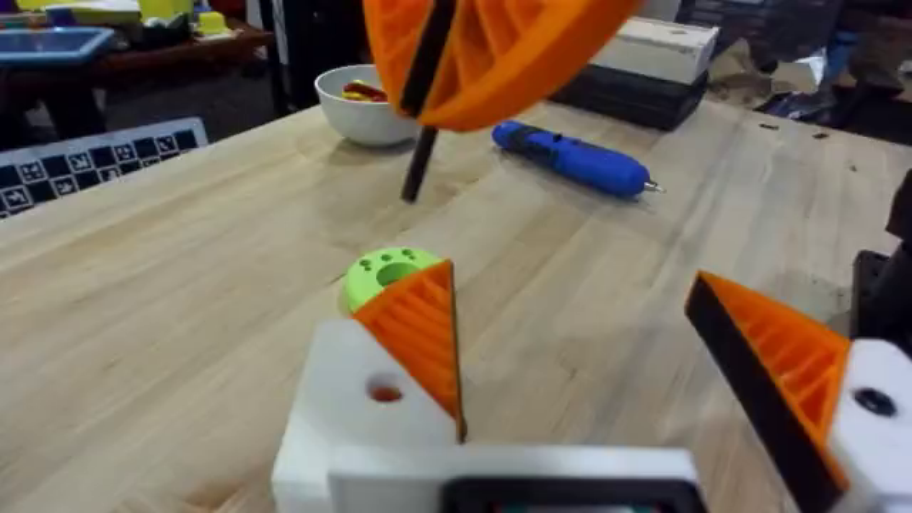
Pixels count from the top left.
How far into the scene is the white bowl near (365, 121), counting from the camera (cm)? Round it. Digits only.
61
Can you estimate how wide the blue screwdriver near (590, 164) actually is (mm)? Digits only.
42
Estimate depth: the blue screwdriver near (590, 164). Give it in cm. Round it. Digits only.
59
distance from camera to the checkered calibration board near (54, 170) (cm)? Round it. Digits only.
130
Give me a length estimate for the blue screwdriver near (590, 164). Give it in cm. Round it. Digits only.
22
